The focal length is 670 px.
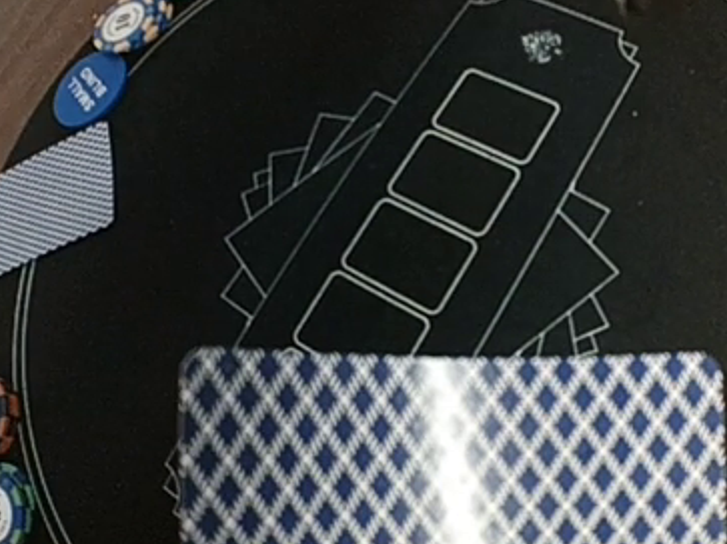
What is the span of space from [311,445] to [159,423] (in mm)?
222

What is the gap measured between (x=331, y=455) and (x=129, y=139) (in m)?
0.295

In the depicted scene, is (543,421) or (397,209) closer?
(543,421)

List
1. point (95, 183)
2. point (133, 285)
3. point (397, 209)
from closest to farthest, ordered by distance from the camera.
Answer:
point (397, 209)
point (133, 285)
point (95, 183)

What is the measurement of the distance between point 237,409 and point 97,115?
31.1 cm

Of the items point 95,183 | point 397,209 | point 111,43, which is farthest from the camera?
point 111,43

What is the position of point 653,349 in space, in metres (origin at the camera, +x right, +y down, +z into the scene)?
(0.104, 0.028, 0.226)

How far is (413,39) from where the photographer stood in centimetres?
29.9

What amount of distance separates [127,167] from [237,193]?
0.068 meters

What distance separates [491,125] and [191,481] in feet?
0.770

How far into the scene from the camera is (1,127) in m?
0.364

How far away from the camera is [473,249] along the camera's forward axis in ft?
0.842

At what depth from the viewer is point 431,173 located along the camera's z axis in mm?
273

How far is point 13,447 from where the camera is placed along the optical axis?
284 mm

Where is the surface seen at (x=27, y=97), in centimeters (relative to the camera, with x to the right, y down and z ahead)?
(-20.5, -10.3, 36.5)

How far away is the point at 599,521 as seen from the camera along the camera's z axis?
6.4cm

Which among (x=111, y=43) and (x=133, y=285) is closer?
(x=133, y=285)

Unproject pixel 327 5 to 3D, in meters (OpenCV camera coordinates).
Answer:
(-0.021, -0.133, 0.321)

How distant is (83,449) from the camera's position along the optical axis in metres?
0.274

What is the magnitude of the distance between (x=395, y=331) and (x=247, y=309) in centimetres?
6.3

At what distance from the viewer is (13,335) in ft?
1.001

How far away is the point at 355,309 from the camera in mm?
261

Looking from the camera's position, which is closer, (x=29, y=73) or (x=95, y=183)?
(x=95, y=183)
